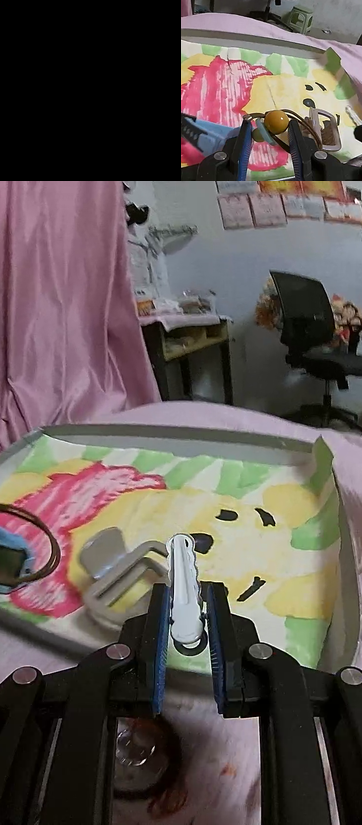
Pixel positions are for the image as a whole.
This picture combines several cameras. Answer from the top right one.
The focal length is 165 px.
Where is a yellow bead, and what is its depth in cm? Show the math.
Pixel: (275, 121)
Edge pixels: (264, 119), (288, 125)
Size in the image = sqrt((288 - 264)**2 + (125 - 119)**2) = 25 px
Actual size ~ 1.7 cm
Depth = focal length * actual size / size in the image = 165 * 1.7 / 25 = 11.2 cm
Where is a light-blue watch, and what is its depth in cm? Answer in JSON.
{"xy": [208, 132], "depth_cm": 12.4}
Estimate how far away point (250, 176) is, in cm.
14.3
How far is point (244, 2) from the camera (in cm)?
183.5
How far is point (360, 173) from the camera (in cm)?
6.4
